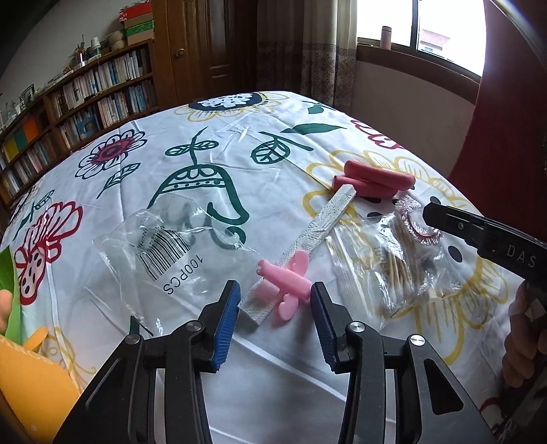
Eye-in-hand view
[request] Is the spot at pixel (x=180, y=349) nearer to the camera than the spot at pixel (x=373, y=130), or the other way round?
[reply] The spot at pixel (x=180, y=349).
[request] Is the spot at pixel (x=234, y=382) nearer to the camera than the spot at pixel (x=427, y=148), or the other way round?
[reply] The spot at pixel (x=234, y=382).
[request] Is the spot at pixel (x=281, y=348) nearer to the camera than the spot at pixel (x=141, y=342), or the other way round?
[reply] The spot at pixel (x=141, y=342).
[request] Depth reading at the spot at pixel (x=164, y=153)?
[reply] 23.3 cm.
